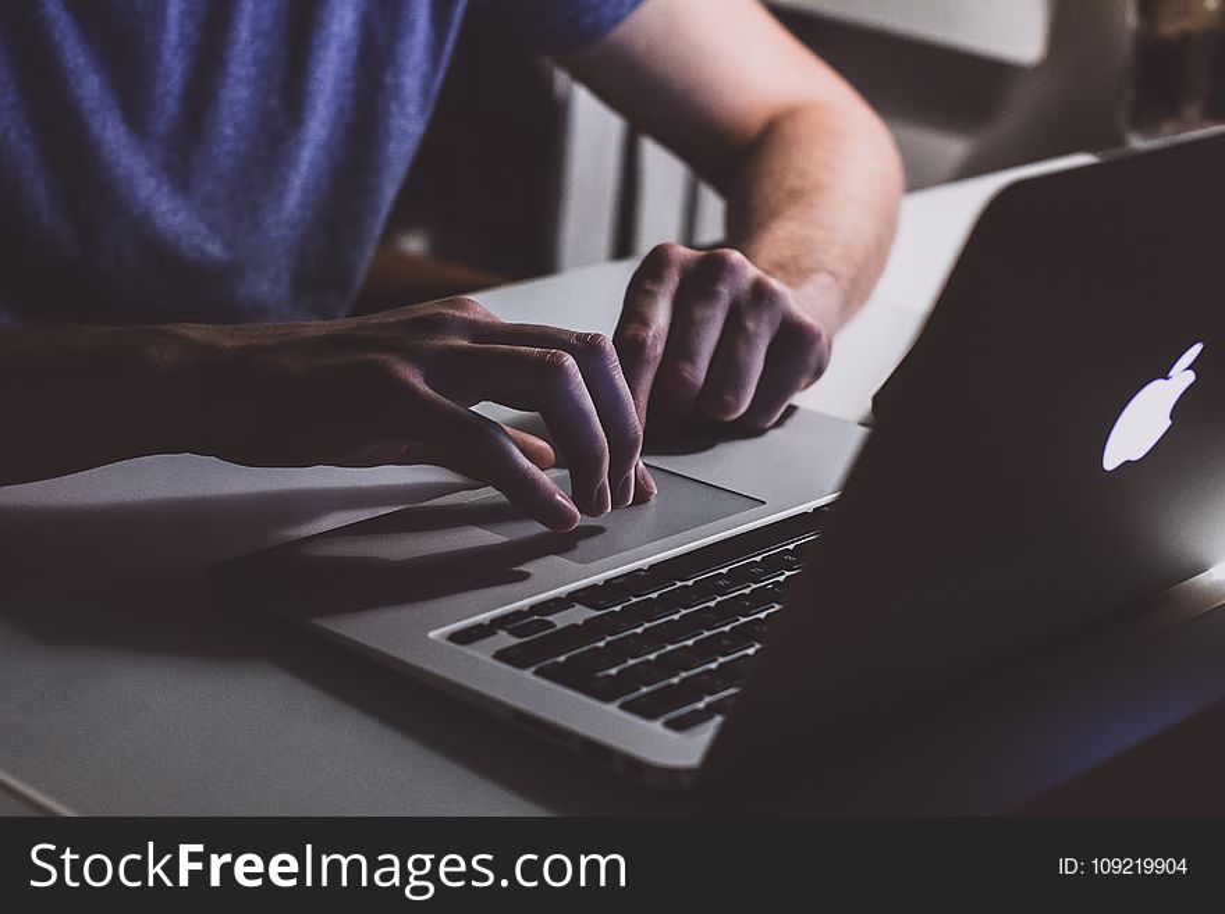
Q1. Distance, the laptop keyboard located at (660, 626) to pixel (348, 367), in centimetres? Leave out the unit.
A1. 23.6

Q2. Out of pixel (284, 73) and pixel (1040, 714), which one is the farther away?
A2. pixel (284, 73)

Q3. Camera distance of the laptop keyboard, in centimetres? Leave out the unit.
A3. 103.3

Q4. How far back from the lens is the trackpad, in centimetres? Leave out the unit.
A4. 118.6

Q5. What's the range from the camera to pixel (983, 687), in centimetres? Leave out the unit.
A5. 104.4

Q6. How far away does pixel (348, 367) sit from the point where this was shot, in centimetres? Leave out the unit.
A6. 116.6

